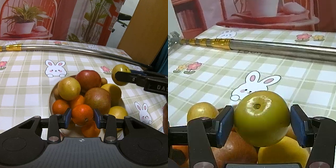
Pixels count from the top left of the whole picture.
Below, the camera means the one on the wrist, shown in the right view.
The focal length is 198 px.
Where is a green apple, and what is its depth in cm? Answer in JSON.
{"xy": [262, 117], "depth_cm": 12.0}
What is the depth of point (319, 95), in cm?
32.7
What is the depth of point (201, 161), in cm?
6.0
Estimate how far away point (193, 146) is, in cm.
6.9
